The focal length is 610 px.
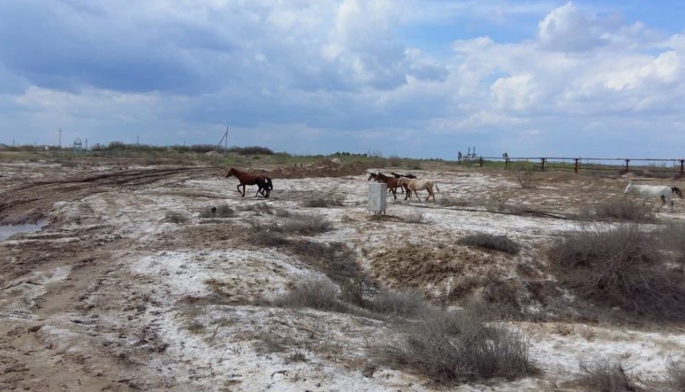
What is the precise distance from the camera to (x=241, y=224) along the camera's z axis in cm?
1850

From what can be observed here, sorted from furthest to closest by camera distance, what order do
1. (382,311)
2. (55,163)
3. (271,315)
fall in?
(55,163), (382,311), (271,315)

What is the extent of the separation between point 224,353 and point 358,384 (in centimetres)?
182

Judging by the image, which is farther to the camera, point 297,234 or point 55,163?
point 55,163

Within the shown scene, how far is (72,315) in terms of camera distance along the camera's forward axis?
29.2 feet

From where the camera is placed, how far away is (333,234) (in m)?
18.3

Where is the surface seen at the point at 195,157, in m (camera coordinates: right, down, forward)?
(-16.10, -4.27, 66.79)

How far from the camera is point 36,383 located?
6347mm

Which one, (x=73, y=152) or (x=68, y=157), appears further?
(x=73, y=152)

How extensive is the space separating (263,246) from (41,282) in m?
5.46

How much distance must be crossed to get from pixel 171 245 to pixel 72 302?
5.38 meters

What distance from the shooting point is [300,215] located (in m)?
20.1

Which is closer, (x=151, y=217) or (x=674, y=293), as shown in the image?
(x=674, y=293)

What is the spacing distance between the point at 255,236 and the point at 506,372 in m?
9.78

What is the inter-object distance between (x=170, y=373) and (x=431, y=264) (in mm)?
9634

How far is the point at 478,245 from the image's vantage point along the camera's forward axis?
1645 cm

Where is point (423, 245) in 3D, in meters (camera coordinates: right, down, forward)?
(2.22, 1.35, 16.55)

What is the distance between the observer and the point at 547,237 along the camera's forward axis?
17913mm

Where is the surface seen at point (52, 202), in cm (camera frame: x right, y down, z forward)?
(-1126, 24, 2369)

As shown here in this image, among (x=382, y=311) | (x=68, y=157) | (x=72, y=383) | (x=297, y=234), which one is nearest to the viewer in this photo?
(x=72, y=383)

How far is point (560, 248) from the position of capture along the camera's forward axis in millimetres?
16073

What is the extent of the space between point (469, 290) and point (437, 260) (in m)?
1.51

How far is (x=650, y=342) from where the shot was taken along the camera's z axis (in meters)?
8.85
